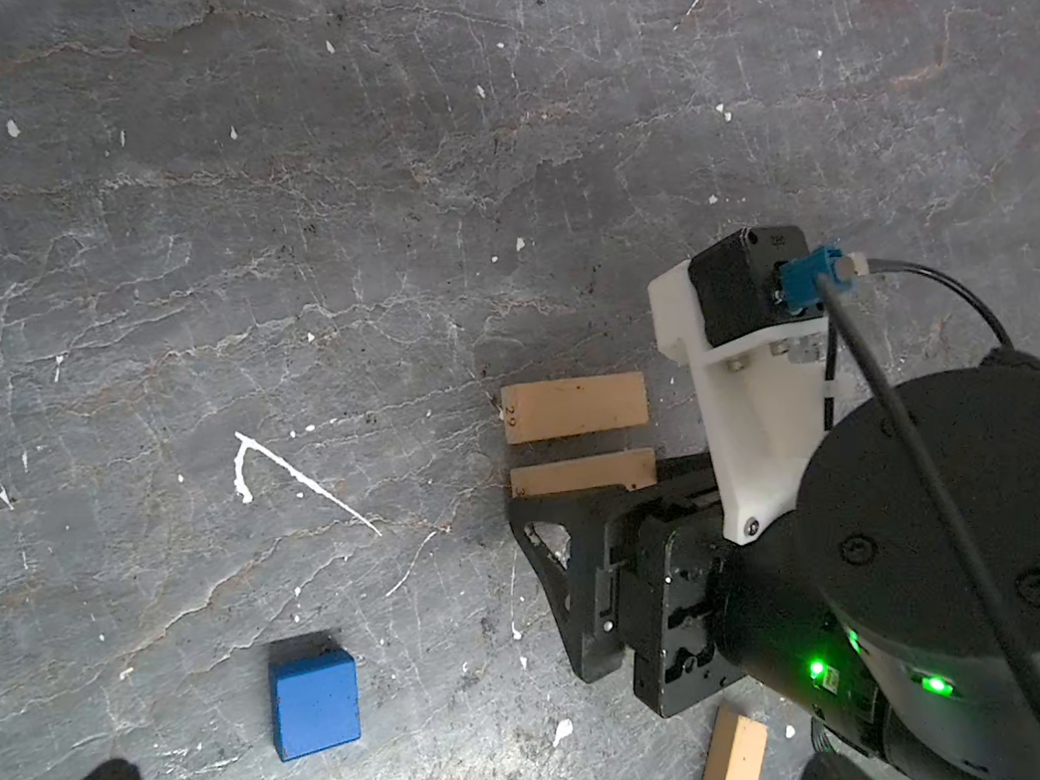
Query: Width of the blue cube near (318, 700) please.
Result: Close to 3.0 cm.
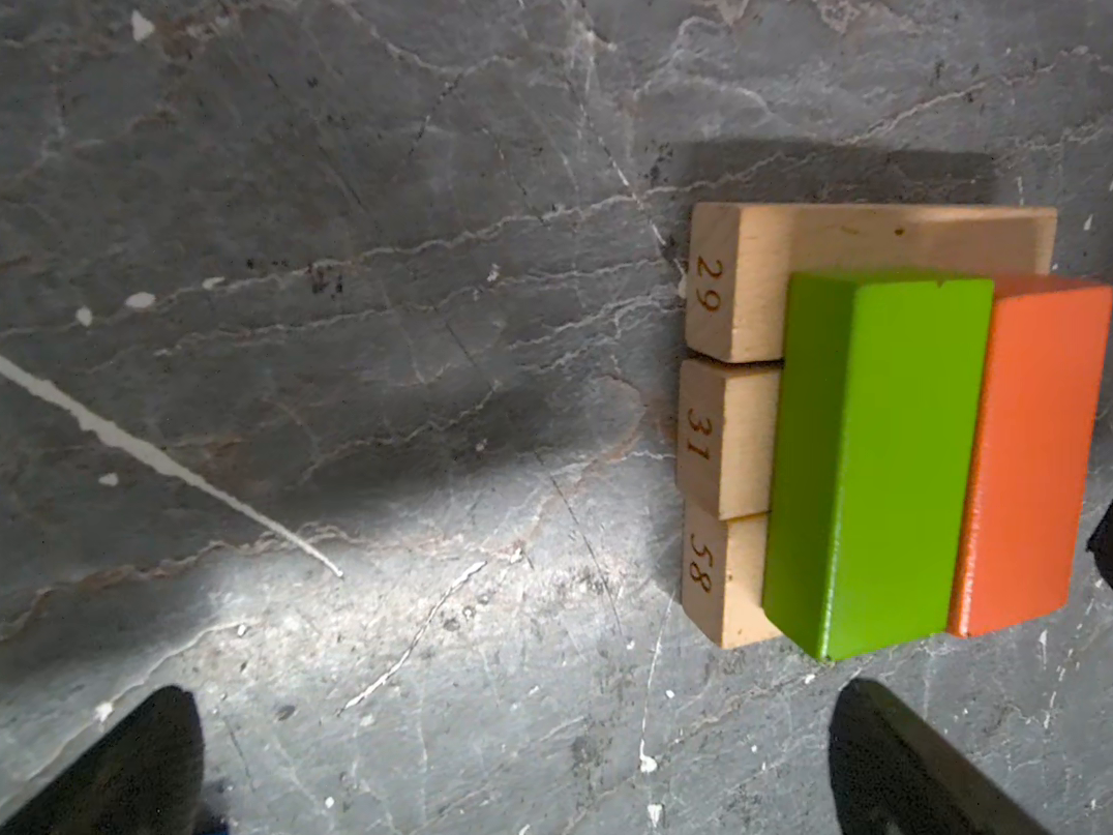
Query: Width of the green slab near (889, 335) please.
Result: Close to 3.3 cm.
